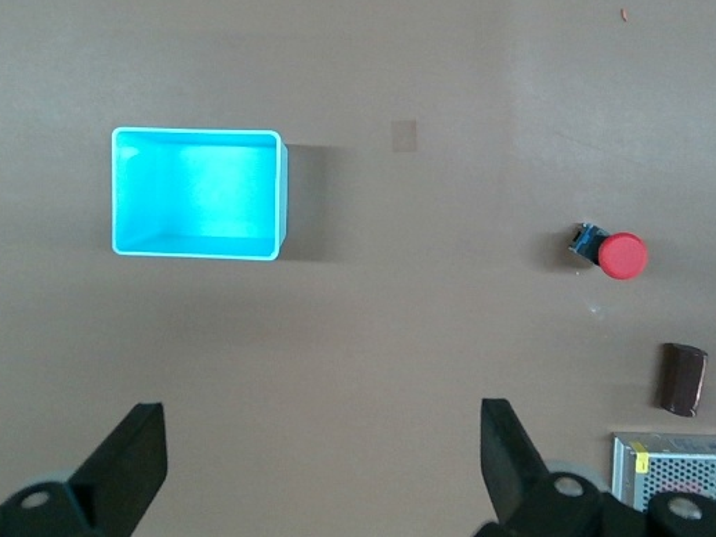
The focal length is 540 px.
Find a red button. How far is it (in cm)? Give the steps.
Location: (624, 252)
Edges: (599, 256), (647, 256)
Span in pixels = 647 - 599 = 48 px
Actual span ~ 3.9 cm
Depth = focal length * actual span / span in pixels = 540 * 3.9 / 48 = 43.9 cm
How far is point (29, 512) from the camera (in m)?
0.099
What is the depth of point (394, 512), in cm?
53.7
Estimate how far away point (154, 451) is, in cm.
14.3
